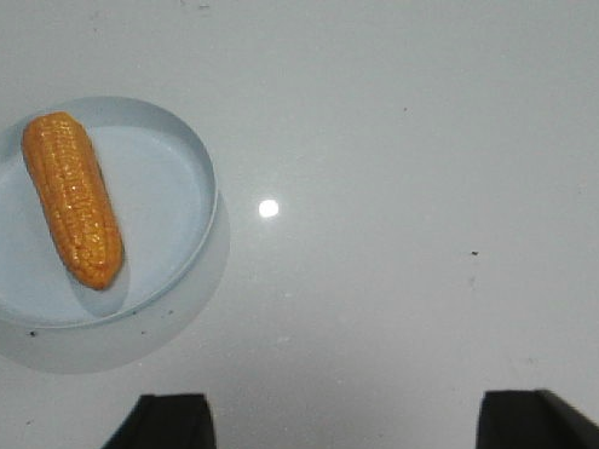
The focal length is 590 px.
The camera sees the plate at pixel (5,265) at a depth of forty-one centimetres.
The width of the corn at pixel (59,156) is four centimetres.
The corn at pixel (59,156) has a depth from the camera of forty centimetres.
